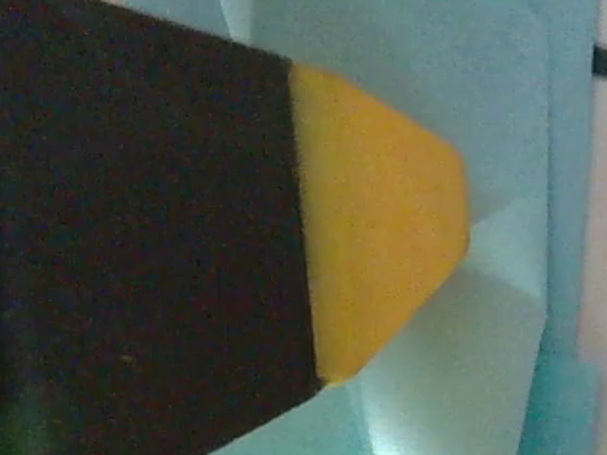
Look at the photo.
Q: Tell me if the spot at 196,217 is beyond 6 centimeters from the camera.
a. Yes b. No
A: a
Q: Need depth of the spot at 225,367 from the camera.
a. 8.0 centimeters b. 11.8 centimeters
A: a
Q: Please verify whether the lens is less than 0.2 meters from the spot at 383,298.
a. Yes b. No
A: a
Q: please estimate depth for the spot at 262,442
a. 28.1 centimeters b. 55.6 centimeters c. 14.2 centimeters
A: c
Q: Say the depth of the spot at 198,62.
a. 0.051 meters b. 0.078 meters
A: b
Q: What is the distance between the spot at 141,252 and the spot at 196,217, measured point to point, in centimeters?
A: 0.7 centimeters
